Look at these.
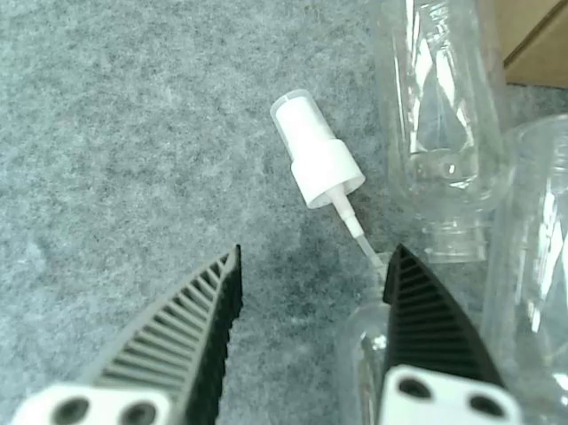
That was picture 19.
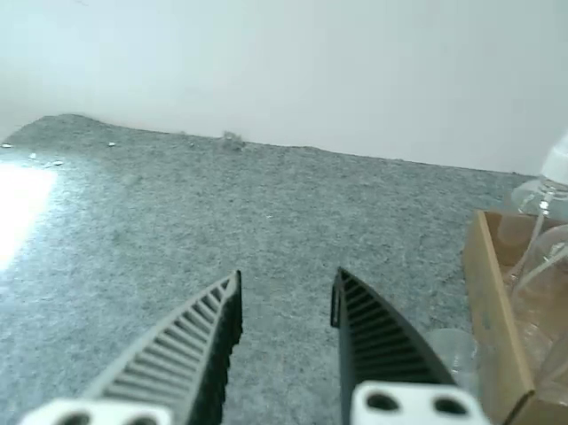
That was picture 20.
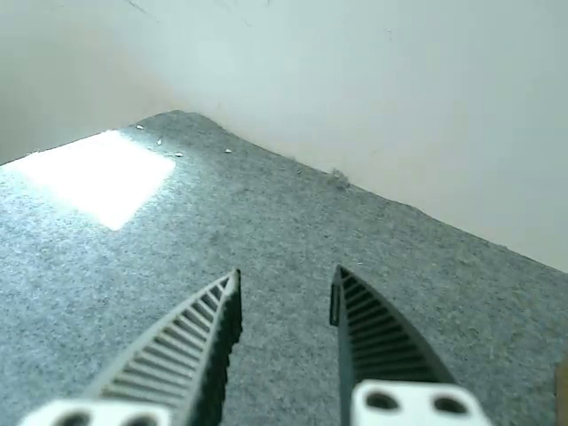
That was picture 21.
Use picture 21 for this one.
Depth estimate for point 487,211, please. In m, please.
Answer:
0.457
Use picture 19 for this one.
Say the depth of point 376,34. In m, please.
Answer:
0.178
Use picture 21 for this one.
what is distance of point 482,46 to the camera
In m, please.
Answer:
0.396
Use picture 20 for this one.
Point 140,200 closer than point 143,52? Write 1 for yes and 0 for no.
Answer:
1
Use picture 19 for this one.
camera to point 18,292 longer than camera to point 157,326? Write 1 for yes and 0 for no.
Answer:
1
